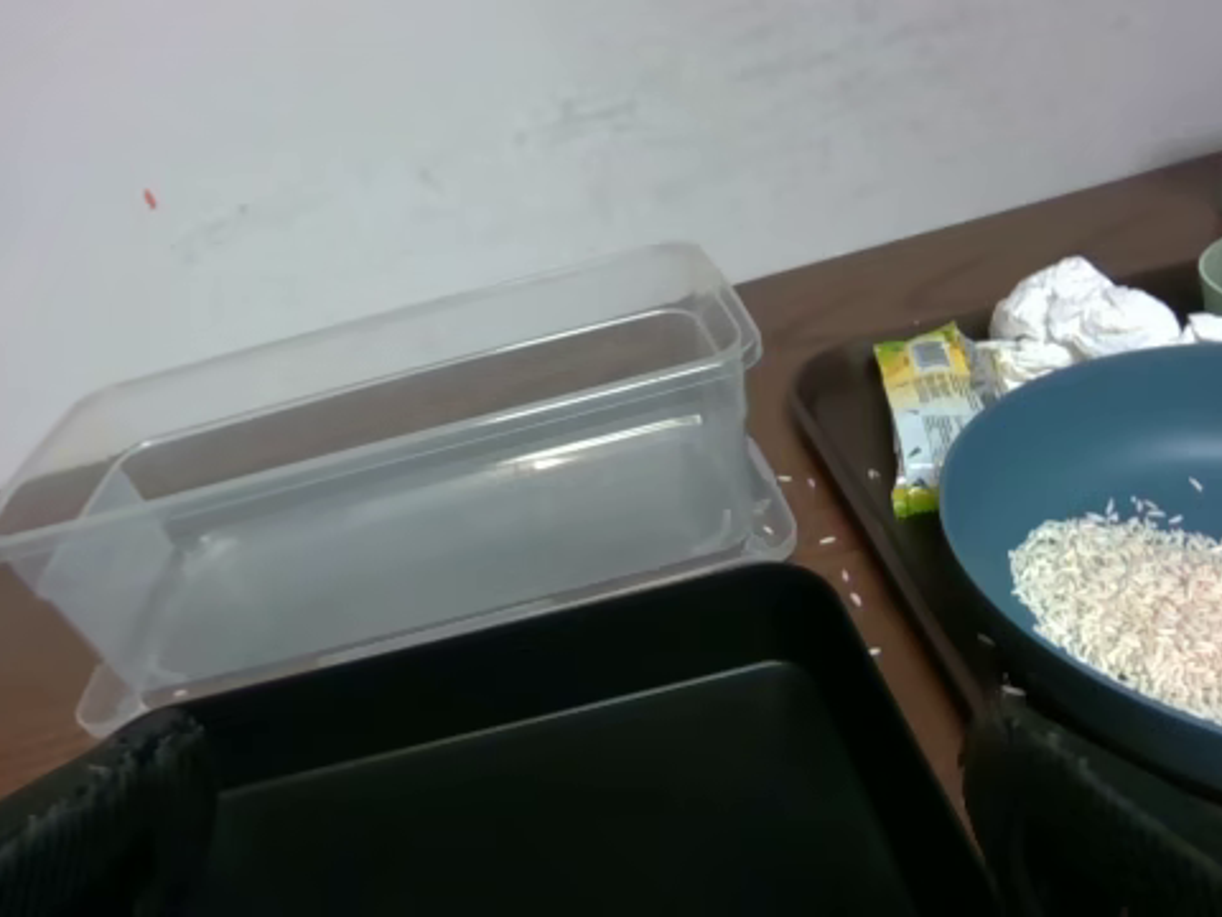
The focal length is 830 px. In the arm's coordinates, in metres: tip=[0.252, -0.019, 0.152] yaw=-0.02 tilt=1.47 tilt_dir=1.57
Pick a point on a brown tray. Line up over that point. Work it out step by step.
Brown tray: pixel (841, 408)
Going straight down, the gripper lands: below the image
Error right in the image ~ 0.107 m
Error up in the image ~ 0.333 m
Image right, in the arm's axes = (cos(yaw), sin(yaw)) = (cos(-0.02), sin(-0.02)) = (1.000, -0.020)
Image up, in the arm's axes = (-sin(yaw), cos(yaw)) = (0.020, 1.000)
Move = error right * image right + error up * image up = 0.107 * (1.000, -0.020) + 0.333 * (0.020, 1.000) = (0.114, 0.331) m
New position = tip + move = (0.252, -0.019) + (0.114, 0.331) = (0.366, 0.312) m
Length of the move = sqrt(0.114**2 + 0.331**2) = 0.350 m
Already lined up (within 0.02 m)? 0.350 >= 0.02, so no
